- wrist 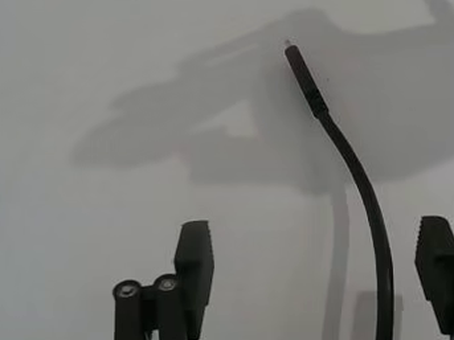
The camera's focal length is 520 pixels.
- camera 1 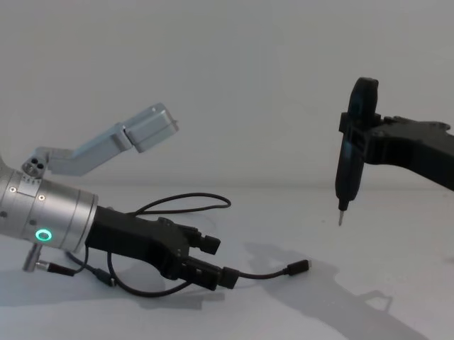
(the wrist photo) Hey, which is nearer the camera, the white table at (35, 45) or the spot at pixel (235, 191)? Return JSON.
{"answer": "spot at pixel (235, 191)"}

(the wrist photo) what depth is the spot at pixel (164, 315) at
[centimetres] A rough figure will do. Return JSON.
{"answer_cm": 14}

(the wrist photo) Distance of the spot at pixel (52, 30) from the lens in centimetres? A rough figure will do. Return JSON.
{"answer_cm": 34}

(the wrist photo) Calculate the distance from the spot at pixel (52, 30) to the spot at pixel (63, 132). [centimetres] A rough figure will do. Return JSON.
{"answer_cm": 9}

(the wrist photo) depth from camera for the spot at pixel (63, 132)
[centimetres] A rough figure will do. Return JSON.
{"answer_cm": 29}

